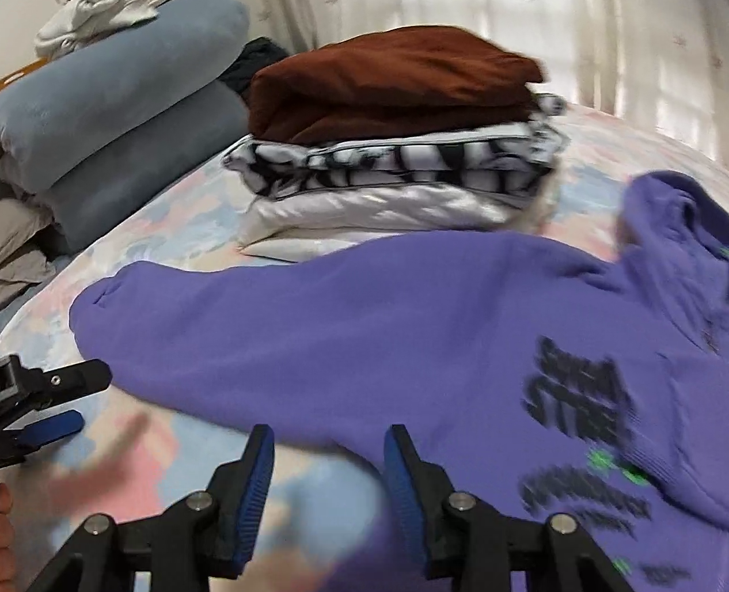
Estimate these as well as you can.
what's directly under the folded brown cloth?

a black and white patterned cloth

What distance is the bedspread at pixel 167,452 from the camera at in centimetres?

~18cm

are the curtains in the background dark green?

no, they're a pale cream or white

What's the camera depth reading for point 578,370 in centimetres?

~20cm

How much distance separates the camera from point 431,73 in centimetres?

~23cm

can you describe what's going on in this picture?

a purple garment with dark lettering is spread out on a bed with a pastel patterned cover, and black and blue gripper jaws reach in from the bottom and left. behind it there's a stack of folded fabric, with more bulky grey-blue bedding piled at the left. pale curtains hang in the background.

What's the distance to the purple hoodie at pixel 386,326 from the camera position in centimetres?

~23cm

